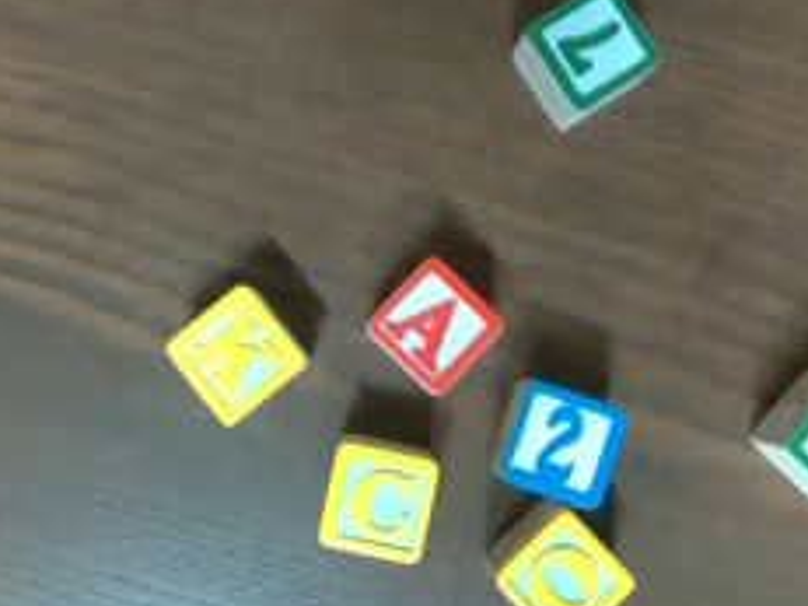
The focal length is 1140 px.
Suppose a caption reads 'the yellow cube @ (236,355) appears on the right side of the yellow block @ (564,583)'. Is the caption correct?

no

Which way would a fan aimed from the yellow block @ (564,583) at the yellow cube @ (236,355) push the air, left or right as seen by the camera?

left

